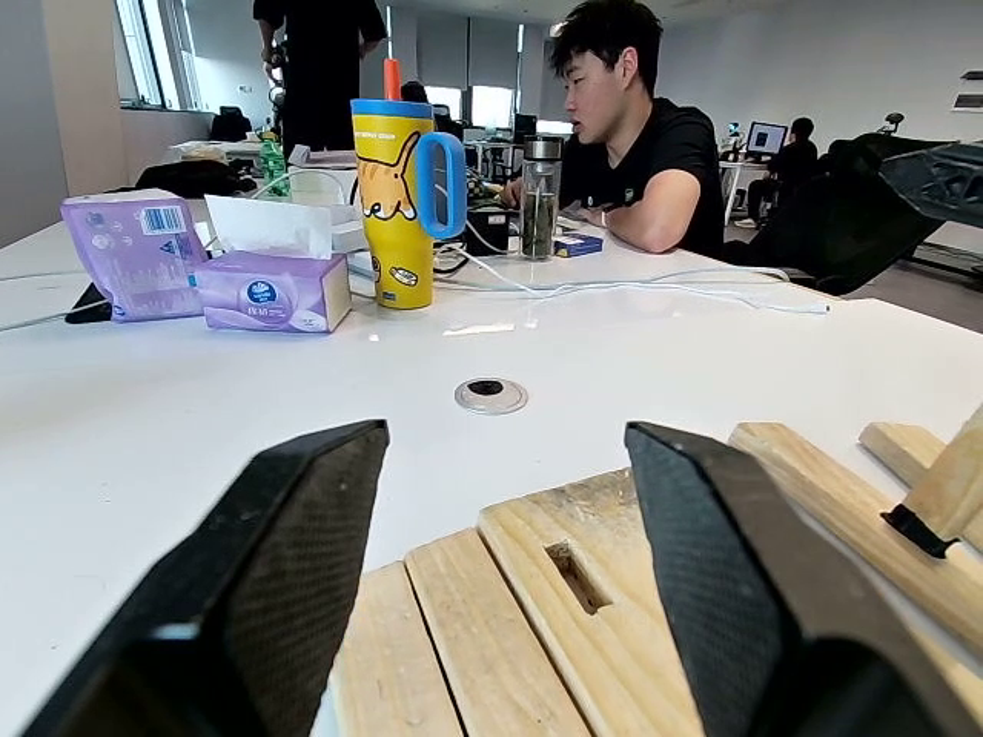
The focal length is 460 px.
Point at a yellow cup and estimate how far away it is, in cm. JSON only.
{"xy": [397, 138], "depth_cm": 45.7}
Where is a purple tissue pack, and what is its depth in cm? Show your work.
Location: (139, 246)
Edges: (130, 193), (143, 320)
Size in the image = √((143 - 130)² + (320 - 193)²) = 128 px
True size ≈ 11.8 cm
Distance = focal length × true size / size in the image = 460 × 11.8 / 128 = 42.4 cm
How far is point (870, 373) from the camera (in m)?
0.442
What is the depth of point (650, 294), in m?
0.647
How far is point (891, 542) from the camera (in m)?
0.223
